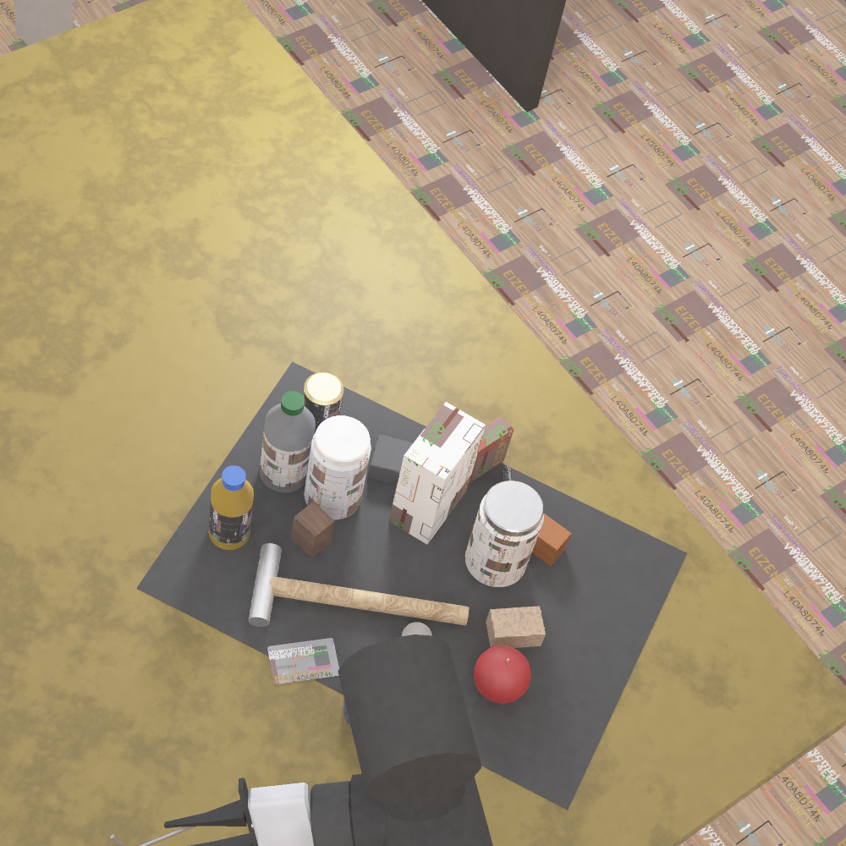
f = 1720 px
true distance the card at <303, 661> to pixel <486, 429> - 41 cm
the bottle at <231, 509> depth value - 220 cm
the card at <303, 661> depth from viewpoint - 220 cm
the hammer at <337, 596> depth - 224 cm
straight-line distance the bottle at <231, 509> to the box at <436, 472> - 27 cm
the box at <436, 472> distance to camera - 219 cm
